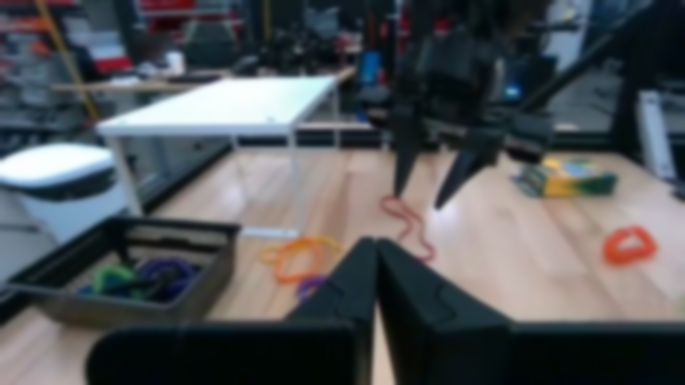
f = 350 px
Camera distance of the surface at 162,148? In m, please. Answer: 2.66
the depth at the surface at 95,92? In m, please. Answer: 2.20
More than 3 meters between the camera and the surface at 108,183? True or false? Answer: false
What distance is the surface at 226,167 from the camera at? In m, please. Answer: 0.62
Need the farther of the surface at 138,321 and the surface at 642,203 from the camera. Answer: surface at 642,203
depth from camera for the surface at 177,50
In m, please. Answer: 2.46
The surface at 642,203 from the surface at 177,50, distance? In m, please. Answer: 2.77
